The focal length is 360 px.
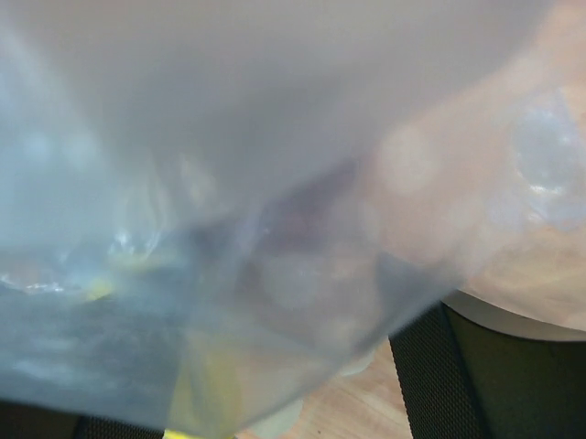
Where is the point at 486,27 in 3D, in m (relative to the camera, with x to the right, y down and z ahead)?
(0.095, -0.091, 0.168)

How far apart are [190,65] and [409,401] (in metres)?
0.181

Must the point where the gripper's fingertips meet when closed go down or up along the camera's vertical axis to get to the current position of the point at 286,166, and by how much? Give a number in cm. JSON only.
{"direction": "up", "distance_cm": 4.5}

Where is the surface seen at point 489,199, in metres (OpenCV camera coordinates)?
(0.091, -0.008, 0.160)

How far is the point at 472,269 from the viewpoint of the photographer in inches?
6.20

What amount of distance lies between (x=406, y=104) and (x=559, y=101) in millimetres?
65

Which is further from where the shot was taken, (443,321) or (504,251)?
(504,251)

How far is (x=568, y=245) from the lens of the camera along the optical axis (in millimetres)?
150

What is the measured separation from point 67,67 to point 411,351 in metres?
0.208

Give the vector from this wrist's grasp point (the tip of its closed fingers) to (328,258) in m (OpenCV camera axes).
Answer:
(0.019, -0.002, 0.013)

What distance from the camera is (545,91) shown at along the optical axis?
0.516ft

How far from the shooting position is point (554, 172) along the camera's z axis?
0.504 ft

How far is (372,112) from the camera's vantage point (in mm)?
172

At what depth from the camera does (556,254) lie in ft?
0.495

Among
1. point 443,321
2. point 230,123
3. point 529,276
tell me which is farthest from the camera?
point 230,123

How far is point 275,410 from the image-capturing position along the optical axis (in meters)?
0.175

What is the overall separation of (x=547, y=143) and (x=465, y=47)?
5.9 cm

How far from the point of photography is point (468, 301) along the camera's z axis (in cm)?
9.5

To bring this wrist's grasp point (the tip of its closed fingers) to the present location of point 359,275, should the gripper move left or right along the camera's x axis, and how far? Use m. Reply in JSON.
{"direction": "right", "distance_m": 0.033}

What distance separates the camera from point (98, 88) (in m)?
0.183

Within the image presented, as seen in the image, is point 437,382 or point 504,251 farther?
point 504,251

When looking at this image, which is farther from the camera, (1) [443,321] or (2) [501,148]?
(2) [501,148]

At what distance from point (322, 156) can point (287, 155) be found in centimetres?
1.7

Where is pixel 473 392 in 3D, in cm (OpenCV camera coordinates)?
(3.8, 3.6, 7.2)

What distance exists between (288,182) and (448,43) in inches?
4.07

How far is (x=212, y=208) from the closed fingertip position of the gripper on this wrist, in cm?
5.0

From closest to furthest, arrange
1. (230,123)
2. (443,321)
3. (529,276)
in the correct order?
1. (443,321)
2. (529,276)
3. (230,123)
